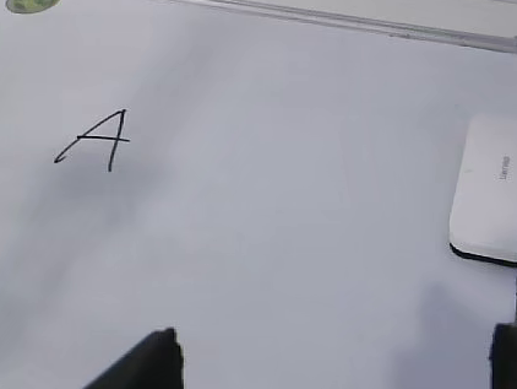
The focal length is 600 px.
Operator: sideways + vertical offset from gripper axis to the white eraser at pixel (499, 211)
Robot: 11.8 centimetres to the right, then 8.1 centimetres down
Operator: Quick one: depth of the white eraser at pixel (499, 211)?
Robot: about 41.3 centimetres
